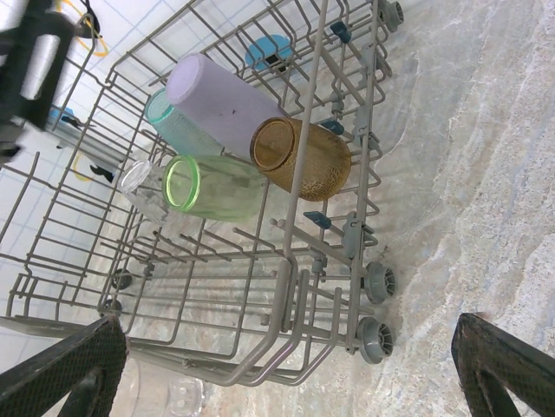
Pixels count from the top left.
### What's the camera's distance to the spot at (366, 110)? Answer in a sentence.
The camera is 29.6 centimetres from the spot at (366, 110).

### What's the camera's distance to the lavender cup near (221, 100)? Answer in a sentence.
The camera is 36.0 centimetres from the lavender cup near (221, 100).

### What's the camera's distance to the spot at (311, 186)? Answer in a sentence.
The camera is 31.3 centimetres from the spot at (311, 186).

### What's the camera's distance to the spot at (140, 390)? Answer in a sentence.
The camera is 32.2 centimetres from the spot at (140, 390).

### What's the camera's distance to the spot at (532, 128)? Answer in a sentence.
The camera is 28.3 centimetres from the spot at (532, 128).

